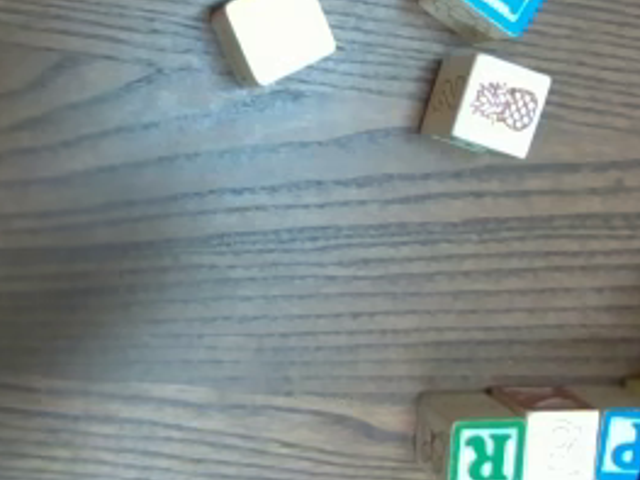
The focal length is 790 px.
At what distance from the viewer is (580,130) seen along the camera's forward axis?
337 mm

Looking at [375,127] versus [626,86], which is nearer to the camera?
[375,127]

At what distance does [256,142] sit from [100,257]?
73 mm

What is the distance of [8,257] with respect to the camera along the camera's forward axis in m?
0.278

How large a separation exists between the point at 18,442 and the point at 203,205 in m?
0.115

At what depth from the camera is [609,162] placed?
0.343 m

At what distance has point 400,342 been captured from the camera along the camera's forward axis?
32.8 cm

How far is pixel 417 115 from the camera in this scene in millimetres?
316

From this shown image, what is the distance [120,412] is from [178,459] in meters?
0.030

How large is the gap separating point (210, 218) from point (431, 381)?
11.5cm

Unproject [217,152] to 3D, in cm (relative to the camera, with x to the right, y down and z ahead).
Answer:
(-3.9, -3.3, 29.5)

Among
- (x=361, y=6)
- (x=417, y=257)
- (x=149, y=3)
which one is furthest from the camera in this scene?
(x=417, y=257)

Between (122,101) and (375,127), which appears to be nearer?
(122,101)

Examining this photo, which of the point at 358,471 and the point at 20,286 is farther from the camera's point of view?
the point at 358,471

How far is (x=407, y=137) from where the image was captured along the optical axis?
316 millimetres

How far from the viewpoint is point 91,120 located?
28.0 cm

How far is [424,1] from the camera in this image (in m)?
0.302

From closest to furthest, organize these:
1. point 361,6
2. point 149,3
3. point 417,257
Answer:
point 149,3
point 361,6
point 417,257

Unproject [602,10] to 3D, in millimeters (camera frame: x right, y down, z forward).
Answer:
(110, -91, 332)

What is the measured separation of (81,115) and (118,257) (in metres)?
0.054

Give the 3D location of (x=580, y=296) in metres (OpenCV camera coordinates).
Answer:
(0.106, 0.023, 0.348)

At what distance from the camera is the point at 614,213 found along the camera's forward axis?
1.138 ft

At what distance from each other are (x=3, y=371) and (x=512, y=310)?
0.205 m
